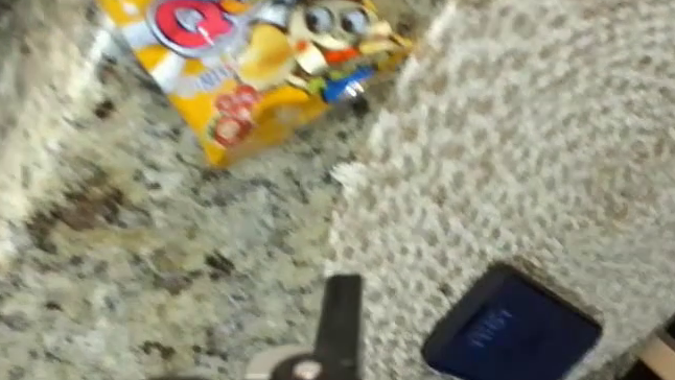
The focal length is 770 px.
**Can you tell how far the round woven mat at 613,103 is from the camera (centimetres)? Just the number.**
38.7

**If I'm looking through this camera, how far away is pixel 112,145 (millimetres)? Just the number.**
281

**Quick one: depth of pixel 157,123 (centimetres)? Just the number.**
28.3

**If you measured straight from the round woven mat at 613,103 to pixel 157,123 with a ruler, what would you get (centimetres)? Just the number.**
23.2

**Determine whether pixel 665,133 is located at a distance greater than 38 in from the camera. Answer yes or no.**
No.

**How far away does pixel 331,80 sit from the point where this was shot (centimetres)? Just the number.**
28.7

